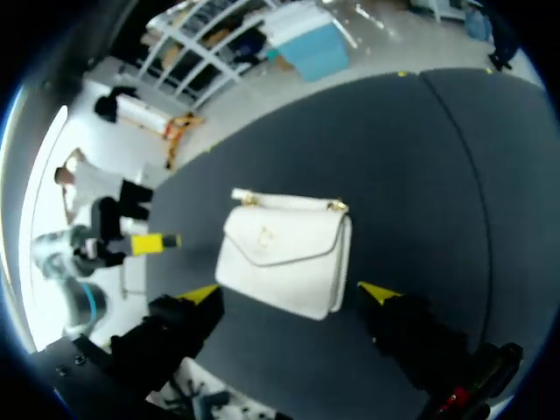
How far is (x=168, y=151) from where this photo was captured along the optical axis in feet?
8.377

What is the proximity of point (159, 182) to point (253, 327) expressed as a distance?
2888mm

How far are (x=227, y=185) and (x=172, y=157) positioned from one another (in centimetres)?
312.0

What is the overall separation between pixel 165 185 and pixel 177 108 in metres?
3.092

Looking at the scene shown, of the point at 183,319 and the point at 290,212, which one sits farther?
the point at 290,212

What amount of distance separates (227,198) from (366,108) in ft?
1.160

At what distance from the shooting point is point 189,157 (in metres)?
2.428

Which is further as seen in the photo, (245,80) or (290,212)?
(245,80)

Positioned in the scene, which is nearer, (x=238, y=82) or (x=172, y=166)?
(x=238, y=82)

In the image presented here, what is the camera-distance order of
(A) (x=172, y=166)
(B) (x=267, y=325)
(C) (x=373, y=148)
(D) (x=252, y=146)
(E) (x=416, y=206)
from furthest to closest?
(A) (x=172, y=166) > (D) (x=252, y=146) > (B) (x=267, y=325) > (C) (x=373, y=148) > (E) (x=416, y=206)

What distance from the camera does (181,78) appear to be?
2.476 m

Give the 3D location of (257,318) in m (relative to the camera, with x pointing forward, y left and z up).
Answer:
(0.303, 0.058, -0.185)

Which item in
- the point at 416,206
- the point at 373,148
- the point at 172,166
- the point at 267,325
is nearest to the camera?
the point at 416,206

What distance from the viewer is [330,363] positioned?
0.216 metres

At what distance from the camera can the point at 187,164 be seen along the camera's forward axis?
613mm

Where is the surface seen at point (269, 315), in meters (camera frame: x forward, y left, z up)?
(0.292, 0.034, -0.169)

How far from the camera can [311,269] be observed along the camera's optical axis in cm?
21.1

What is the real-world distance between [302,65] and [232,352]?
1910 millimetres

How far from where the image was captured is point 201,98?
8.731 ft

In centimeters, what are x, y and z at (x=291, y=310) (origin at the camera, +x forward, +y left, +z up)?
(21.1, -0.3, -11.4)

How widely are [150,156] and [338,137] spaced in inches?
122.16

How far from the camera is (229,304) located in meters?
0.347

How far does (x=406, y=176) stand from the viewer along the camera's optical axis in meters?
0.221
